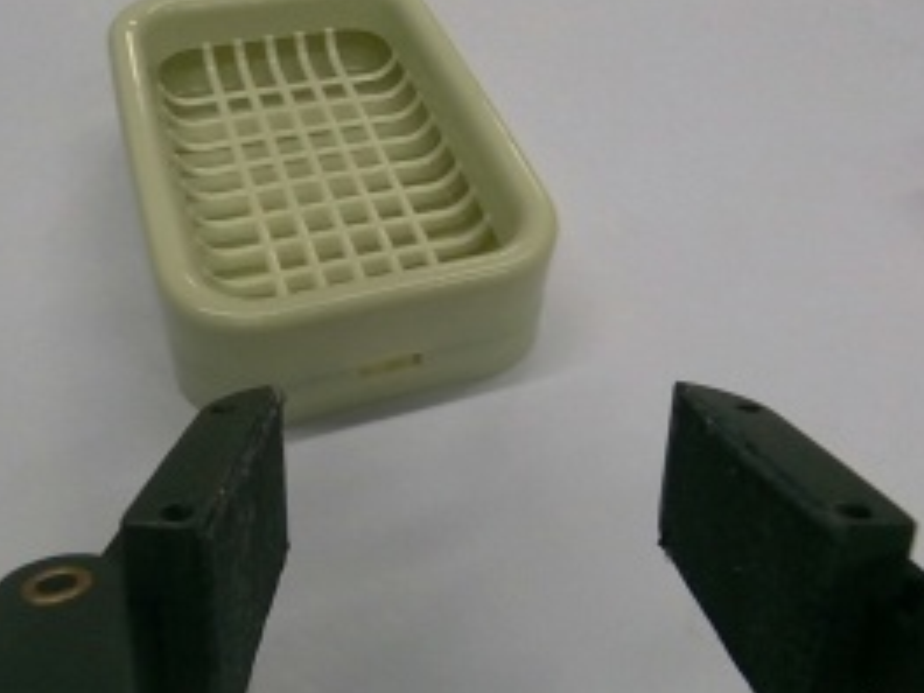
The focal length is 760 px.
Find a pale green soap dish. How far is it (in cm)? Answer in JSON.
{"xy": [351, 215], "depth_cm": 18.3}
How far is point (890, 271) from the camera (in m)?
0.202
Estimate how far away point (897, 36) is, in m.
0.270
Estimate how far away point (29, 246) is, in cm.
19.0
